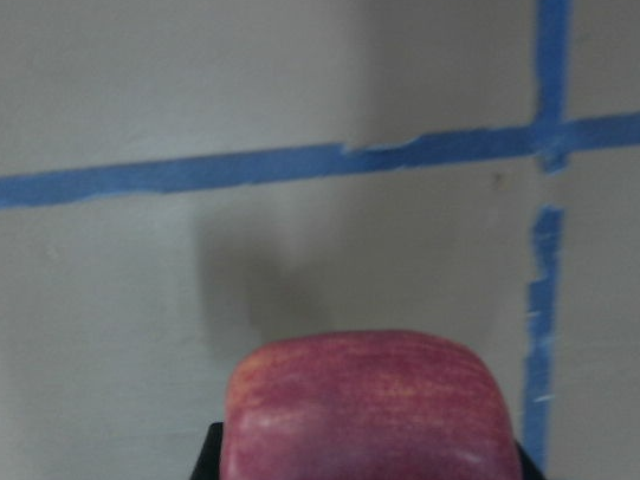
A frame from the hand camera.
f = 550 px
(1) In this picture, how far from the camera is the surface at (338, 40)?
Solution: 14.9 centimeters
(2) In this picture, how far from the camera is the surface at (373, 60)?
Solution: 15.2 centimeters
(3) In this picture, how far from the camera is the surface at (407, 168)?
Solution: 16.2 centimeters
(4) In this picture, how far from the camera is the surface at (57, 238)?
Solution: 15.8 centimeters
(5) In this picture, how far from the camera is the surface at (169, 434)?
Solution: 18.0 centimeters
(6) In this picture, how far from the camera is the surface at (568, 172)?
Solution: 16.7 centimeters
